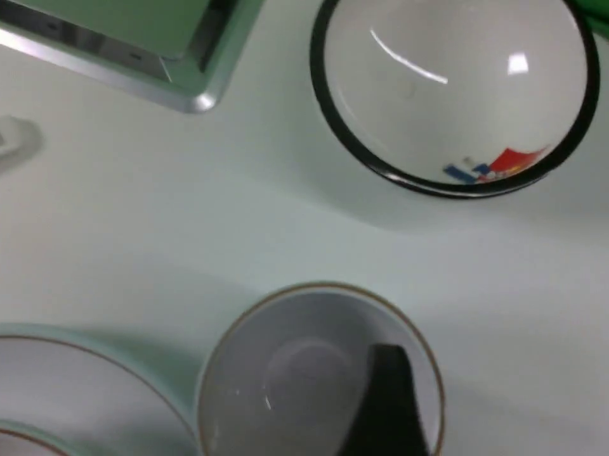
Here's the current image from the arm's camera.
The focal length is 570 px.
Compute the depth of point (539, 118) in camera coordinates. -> about 23.2 cm
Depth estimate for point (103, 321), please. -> about 24.4 cm
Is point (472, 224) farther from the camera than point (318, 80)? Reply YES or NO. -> YES
